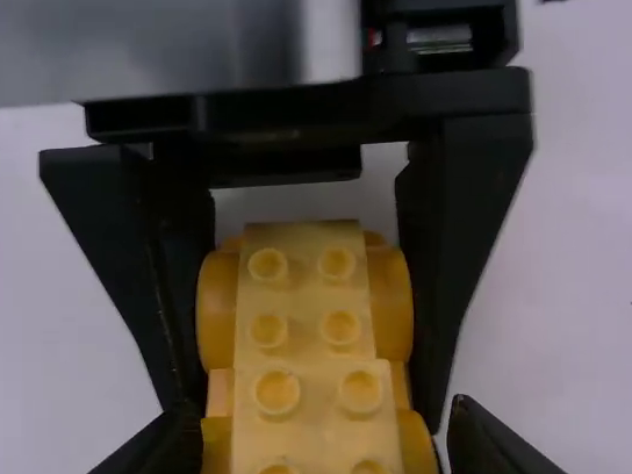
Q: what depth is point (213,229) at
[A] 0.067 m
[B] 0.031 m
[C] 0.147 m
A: [C] 0.147 m
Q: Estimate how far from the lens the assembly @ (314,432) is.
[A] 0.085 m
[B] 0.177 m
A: [A] 0.085 m
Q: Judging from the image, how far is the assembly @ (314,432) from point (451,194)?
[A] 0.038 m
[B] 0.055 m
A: [B] 0.055 m
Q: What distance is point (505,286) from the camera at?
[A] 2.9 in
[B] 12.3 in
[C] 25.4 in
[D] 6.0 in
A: [D] 6.0 in
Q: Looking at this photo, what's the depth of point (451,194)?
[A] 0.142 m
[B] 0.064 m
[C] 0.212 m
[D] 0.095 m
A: [D] 0.095 m
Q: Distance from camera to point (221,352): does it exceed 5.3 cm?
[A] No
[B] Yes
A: [B] Yes
